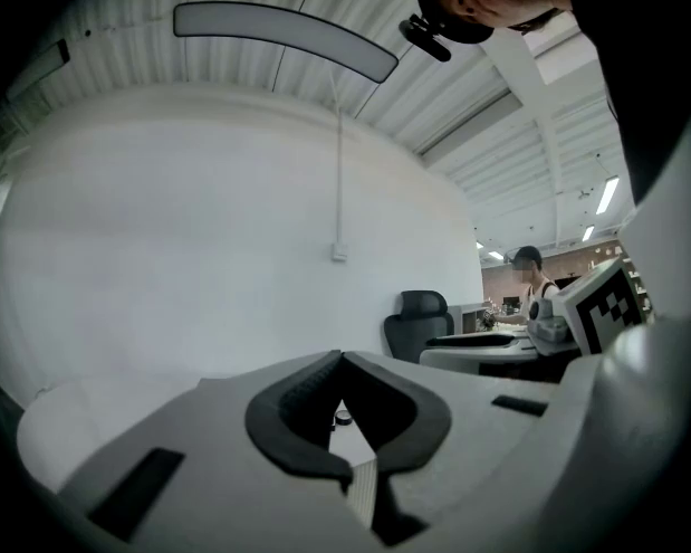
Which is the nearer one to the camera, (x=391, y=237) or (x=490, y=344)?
(x=490, y=344)

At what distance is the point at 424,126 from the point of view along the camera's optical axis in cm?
126.6

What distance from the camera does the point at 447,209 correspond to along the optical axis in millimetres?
1665

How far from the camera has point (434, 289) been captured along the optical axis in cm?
127.6

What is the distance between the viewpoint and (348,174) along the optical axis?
1.024 metres

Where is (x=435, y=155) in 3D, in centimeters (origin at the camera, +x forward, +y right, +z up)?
(153.6, 104.5, 137.7)

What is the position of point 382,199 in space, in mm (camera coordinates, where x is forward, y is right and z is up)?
(1135, 269, 558)

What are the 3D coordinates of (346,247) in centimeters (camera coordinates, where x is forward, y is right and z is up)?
(87.2, 0.6, 15.3)

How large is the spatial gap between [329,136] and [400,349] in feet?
4.914

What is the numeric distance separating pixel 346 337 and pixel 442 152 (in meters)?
2.104

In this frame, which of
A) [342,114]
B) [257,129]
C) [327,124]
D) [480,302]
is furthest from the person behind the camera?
[480,302]

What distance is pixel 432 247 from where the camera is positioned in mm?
1352

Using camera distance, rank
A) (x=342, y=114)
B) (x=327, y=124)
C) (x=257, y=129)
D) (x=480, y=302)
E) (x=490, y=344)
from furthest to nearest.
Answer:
1. (x=480, y=302)
2. (x=342, y=114)
3. (x=327, y=124)
4. (x=257, y=129)
5. (x=490, y=344)

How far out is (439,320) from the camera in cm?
101.8

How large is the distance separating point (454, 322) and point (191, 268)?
1.721 m

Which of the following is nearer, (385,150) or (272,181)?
(272,181)

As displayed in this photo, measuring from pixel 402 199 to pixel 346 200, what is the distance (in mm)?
557

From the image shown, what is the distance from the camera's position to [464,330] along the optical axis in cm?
124.6

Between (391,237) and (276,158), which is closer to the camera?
(276,158)

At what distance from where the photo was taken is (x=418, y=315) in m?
0.974

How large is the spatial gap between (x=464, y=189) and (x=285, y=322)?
311.2 cm

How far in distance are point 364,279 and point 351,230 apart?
0.974 feet

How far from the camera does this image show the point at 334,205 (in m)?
0.930
